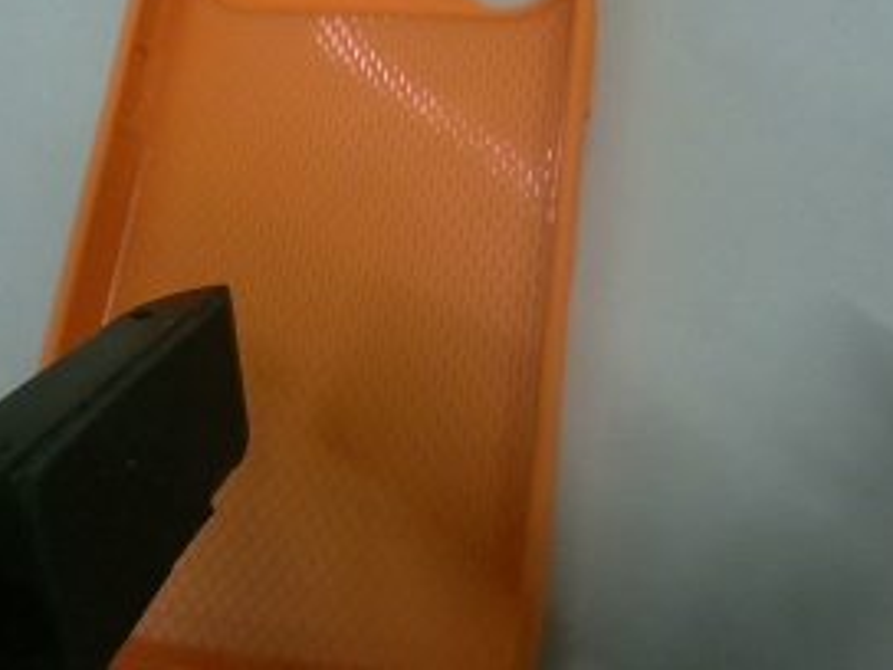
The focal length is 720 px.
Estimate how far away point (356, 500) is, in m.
0.105
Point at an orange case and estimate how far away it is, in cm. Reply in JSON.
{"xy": [333, 169], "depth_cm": 11.9}
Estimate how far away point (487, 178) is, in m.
0.117
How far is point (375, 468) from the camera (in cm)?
10.6
